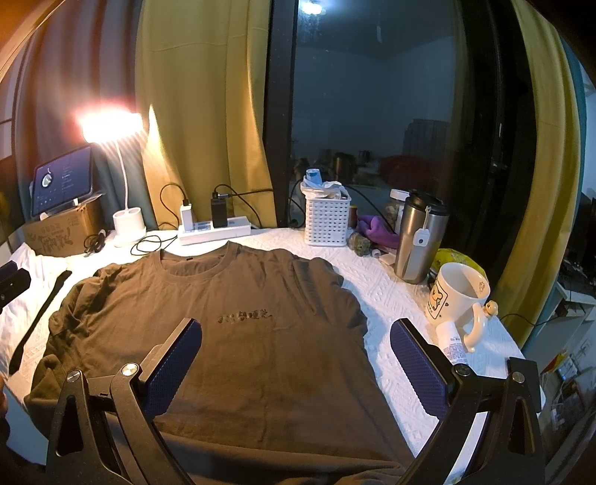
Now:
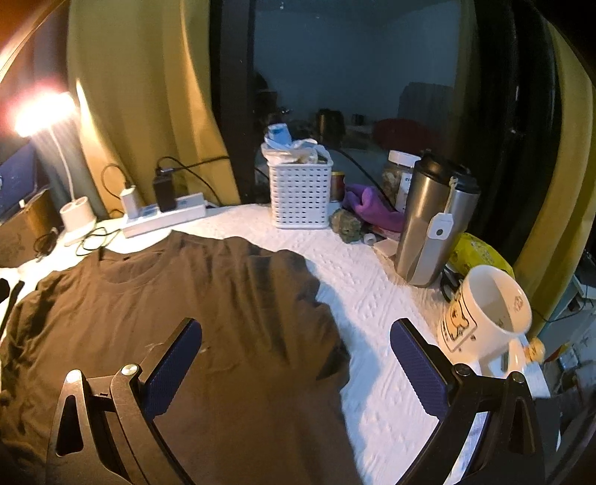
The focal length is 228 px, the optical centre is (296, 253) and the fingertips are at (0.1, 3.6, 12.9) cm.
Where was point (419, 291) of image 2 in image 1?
[412, 286]
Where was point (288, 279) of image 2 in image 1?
[324, 274]
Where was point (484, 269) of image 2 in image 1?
[454, 264]
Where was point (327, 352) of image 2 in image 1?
[353, 312]
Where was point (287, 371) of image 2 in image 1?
[327, 325]
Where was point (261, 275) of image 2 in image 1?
[304, 273]
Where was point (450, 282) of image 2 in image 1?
[433, 279]
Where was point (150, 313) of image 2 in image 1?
[220, 296]
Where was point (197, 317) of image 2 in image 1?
[259, 300]
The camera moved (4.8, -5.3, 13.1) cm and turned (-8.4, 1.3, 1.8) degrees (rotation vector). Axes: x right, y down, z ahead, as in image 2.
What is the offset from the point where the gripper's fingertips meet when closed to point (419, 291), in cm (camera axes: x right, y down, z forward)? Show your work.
In image 1: (412, 286)
Lens distortion: significant, but it mostly cancels in the depth
Without the rotation = (412, 286) rotated by (8.4, -1.3, -1.8) degrees = (405, 249)
Parallax in y = 249 - 291 = -42 px
Pixels from centre = 249 - 253 = -4 px
Depth = (focal length * move down - pixels from centre * move ahead) / parallax = (228 * (-5.3) - (-4) * 13.1) / (-42) = (-1208.4 - (-52.4)) / (-42) = -1156 / (-42) = 27.5 cm
Right of the camera ≈ 16.7 cm
Down from the camera ≈ 5.2 cm
Offset = (right, down, depth) - fingertips = (16.7, 5.2, 27.5) - (0.1, 3.6, 12.9) = (16.6, 1.6, 14.6) cm
Between the fingers? no
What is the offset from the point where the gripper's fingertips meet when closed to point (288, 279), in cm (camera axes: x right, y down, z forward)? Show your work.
In image 1: (324, 274)
Lens distortion: small
Without the rotation = (324, 274) rotated by (8.4, -1.3, -1.8) degrees = (319, 240)
Parallax in y = 240 - 279 = -39 px
Pixels from centre = 240 - 253 = -13 px
Depth = (focal length * move down - pixels from centre * move ahead) / parallax = (228 * (-5.3) - (-13) * 13.1) / (-39) = (-1208.4 - (-170.3)) / (-39) = -1038.1 / (-39) = 26.6 cm
Right of the camera = (x - centre x) * depth / focal length = (288 - 296) * 26.6 / 228 = -0.9 cm
Down from the camera = (y - centre y) * depth / focal length = (279 - 253) * 26.6 / 228 = 3.0 cm
Offset = (right, down, depth) - fingertips = (-0.9, 3.0, 26.6) - (0.1, 3.6, 12.9) = (-1.0, -0.6, 13.7) cm
Between the fingers? no
